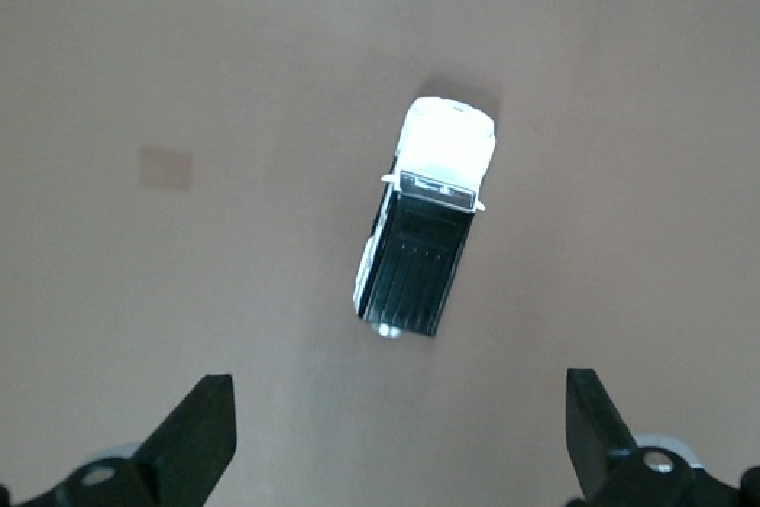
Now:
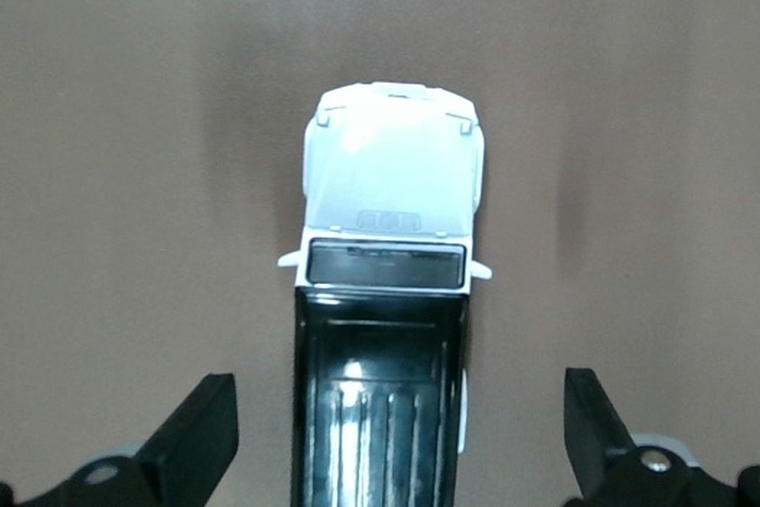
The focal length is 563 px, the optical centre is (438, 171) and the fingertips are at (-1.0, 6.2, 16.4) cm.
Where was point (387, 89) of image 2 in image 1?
[452, 103]
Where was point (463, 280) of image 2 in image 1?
[473, 206]
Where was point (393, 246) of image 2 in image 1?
[441, 184]
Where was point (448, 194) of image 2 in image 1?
[476, 168]
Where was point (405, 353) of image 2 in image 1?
[437, 233]
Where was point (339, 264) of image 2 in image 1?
[414, 185]
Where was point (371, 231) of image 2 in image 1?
[432, 174]
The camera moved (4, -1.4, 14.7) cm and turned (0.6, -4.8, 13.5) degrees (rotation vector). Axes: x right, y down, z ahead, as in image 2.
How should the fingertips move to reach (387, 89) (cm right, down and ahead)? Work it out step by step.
Match in image 1: (452, 103)
Lens distortion: small
With the camera's turn undone = (452, 103) rotated by (-0.6, 4.8, -13.5) degrees = (483, 102)
Shift in x = 483 - 387 = 96 px
Pixels from centre = 483 - 438 = 45 px
Depth = (focal length * move right - pixels from centre * move ahead) / shift = (563 * 4 - 45 * 14.7) / 96 = (2252 - 661.5) / 96 = 1590.5 / 96 = 16.6 cm
Right of the camera = (x - centre x) * depth / focal length = (387 - 438) * 16.6 / 563 = -1.5 cm
Down from the camera = (y - centre y) * depth / focal length = (89 - 171) * 16.6 / 563 = -2.4 cm
Offset = (right, down, depth) - fingertips = (-1.5, -2.4, 16.6) - (-1.0, 6.2, 16.4) = (-0.5, -8.6, 0.2) cm
Between the fingers? no
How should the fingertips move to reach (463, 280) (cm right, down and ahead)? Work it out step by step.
Match in image 1: (473, 206)
Lens distortion: small
With the camera's turn undone = (473, 206) rotated by (-0.6, 4.8, -13.5) degrees = (528, 197)
Shift in y = 197 - 280 = -83 px
Pixels from centre = 197 - 171 = 26 px
Depth = (focal length * move down - pixels from centre * move ahead) / shift = (563 * (-1.4) - 26 * 14.7) / (-83) = (-788.2 - 382.2) / (-83) = -1170.4 / (-83) = 14.1 cm
Right of the camera = (x - centre x) * depth / focal length = (463 - 438) * 14.1 / 563 = 0.6 cm
Down from the camera = (y - centre y) * depth / focal length = (280 - 171) * 14.1 / 563 = 2.7 cm
Offset = (right, down, depth) - fingertips = (0.6, 2.7, 14.1) - (-1.0, 6.2, 16.4) = (1.6, -3.5, -2.3) cm
Between the fingers? no
